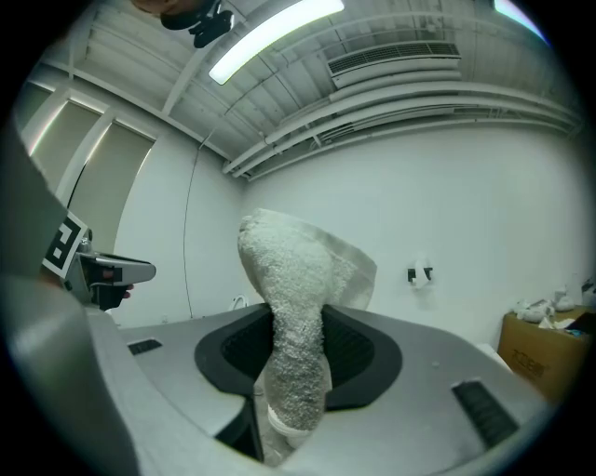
lens-to-pixel (211,115) distance (m):
1.37
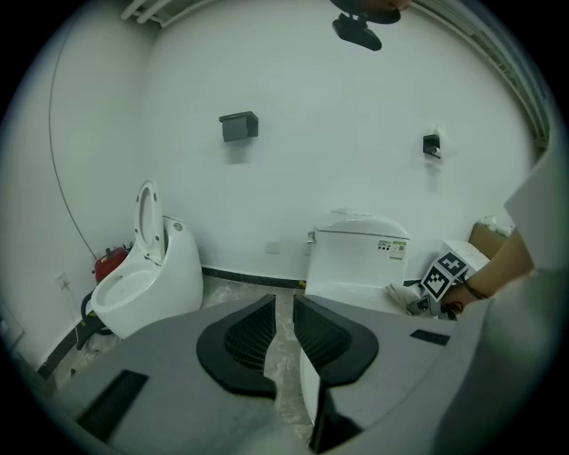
lens-to-pixel (372,146) distance (m):
0.57
